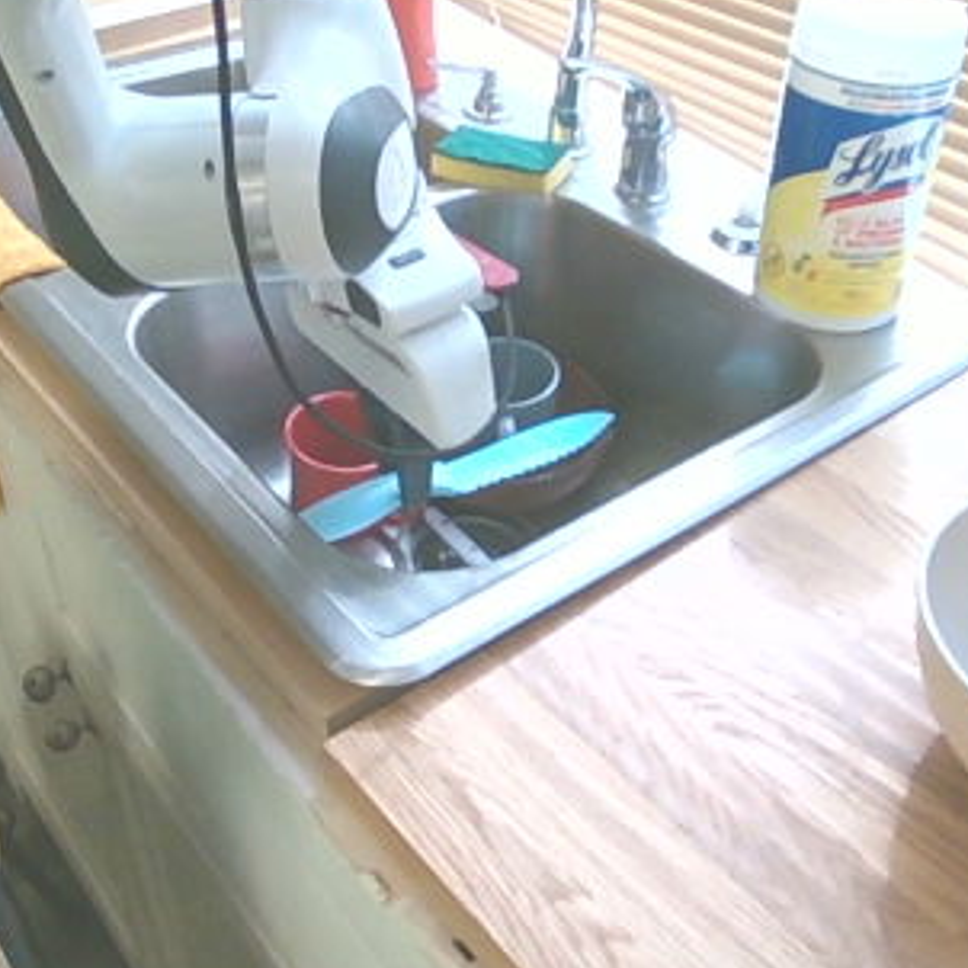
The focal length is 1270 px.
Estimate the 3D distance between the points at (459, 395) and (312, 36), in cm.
20.8
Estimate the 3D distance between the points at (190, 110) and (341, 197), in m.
0.09
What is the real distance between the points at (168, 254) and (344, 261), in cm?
8.7
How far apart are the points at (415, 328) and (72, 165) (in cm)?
19.6
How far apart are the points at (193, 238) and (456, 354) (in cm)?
16.3
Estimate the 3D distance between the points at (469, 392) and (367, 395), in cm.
12.6
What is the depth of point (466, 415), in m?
0.71
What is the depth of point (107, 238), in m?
0.62
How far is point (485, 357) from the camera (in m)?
0.71
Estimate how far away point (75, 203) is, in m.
0.61
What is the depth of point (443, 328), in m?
0.70
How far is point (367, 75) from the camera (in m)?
0.64
